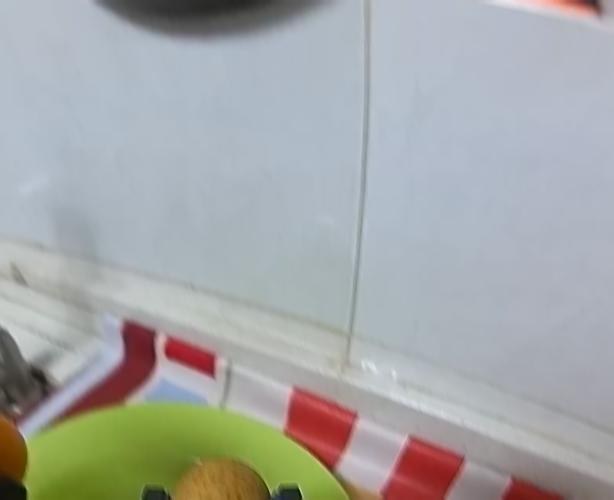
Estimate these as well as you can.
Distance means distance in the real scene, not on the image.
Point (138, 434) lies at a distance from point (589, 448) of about 25.1cm.
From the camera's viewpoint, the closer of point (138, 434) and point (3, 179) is point (138, 434).
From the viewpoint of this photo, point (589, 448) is 21.1cm away.
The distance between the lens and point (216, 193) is 26.5cm.
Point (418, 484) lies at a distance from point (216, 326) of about 15.4cm.
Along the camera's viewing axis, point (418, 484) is 23.5cm out.
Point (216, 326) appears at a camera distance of 29.5cm.
